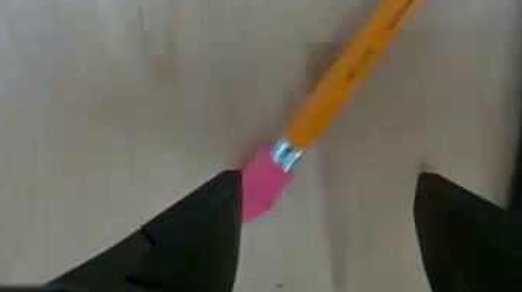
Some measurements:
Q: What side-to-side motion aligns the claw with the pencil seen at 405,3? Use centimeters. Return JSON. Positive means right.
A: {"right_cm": 1.7}
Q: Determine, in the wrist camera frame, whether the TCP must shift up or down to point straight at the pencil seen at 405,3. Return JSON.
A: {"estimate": "up"}
